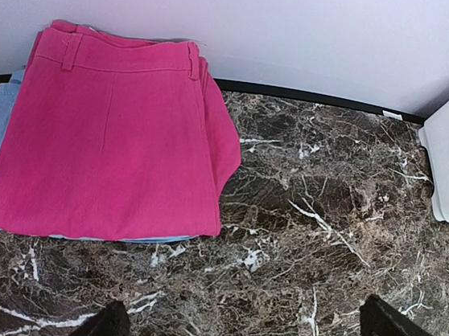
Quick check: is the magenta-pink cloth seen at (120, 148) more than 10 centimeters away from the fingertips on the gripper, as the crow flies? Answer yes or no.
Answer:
yes
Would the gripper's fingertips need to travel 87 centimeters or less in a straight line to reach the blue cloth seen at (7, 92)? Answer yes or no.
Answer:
yes
